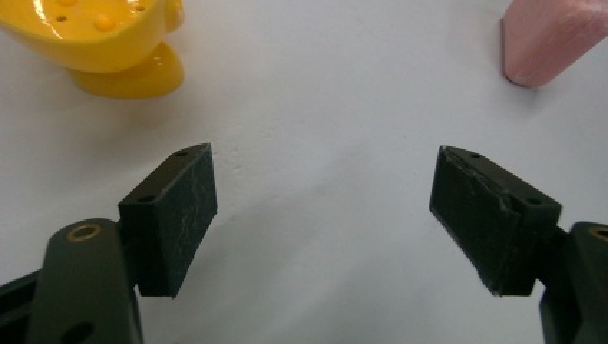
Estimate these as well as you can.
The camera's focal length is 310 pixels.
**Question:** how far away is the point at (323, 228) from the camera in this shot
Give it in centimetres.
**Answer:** ~13.6 cm

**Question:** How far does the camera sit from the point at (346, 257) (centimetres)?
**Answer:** ~13.3 cm

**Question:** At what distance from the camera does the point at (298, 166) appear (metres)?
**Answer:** ~0.147 m

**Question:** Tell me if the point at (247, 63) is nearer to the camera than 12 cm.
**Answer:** no

